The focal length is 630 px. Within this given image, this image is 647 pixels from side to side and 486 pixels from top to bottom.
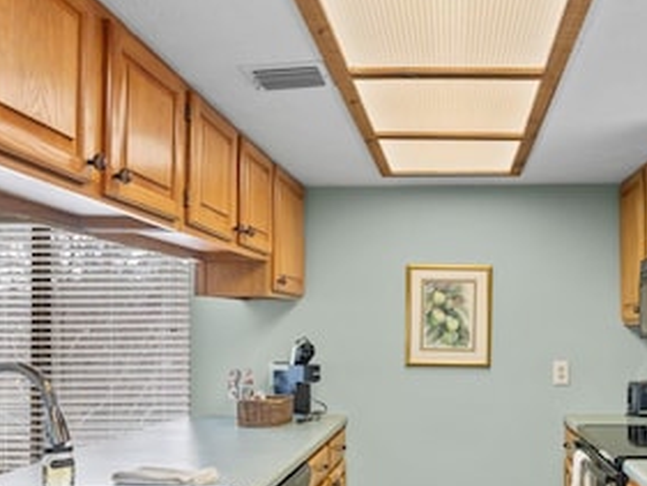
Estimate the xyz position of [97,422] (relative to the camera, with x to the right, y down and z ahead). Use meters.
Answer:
(-1.14, 0.96, 3.50)

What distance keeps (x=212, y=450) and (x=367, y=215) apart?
5.25 feet

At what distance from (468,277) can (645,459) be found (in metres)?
1.59

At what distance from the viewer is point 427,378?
340cm

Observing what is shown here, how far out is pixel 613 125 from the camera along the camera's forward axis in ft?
7.55

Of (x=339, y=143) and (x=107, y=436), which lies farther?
(x=107, y=436)

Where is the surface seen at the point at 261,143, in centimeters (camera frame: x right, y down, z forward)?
(-23, -40, 285)

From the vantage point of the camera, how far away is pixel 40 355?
3550mm

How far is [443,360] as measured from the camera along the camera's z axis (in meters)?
3.38

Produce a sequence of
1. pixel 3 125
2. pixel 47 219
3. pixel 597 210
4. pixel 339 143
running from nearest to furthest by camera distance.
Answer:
pixel 3 125 → pixel 47 219 → pixel 339 143 → pixel 597 210

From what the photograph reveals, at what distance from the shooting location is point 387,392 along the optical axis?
135 inches

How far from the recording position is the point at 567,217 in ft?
11.0

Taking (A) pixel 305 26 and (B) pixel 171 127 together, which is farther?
(B) pixel 171 127

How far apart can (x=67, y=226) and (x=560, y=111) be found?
66.2 inches

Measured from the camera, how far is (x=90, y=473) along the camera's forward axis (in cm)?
213

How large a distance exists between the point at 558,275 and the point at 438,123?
137cm

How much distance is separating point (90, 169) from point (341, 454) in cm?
212

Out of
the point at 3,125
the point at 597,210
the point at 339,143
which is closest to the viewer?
the point at 3,125

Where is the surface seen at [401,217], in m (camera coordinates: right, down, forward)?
(0.46, -0.13, 3.54)

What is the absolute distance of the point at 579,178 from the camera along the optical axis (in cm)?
316

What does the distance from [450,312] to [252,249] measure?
3.92ft

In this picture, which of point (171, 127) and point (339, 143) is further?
point (339, 143)

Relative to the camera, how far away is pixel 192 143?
2.25 meters
